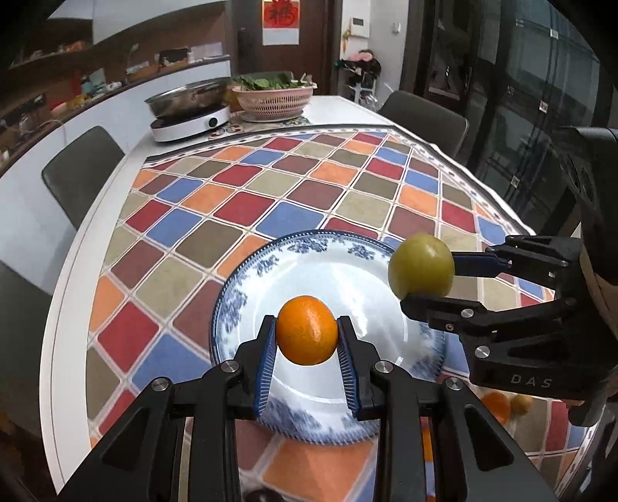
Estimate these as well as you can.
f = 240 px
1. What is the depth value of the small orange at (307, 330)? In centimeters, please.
10.2 centimeters
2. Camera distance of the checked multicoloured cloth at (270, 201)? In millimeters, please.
335 millimeters
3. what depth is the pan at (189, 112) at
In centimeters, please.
48.7 centimeters
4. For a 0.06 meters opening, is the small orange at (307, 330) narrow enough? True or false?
true
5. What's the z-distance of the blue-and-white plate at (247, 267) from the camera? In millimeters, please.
240 millimeters
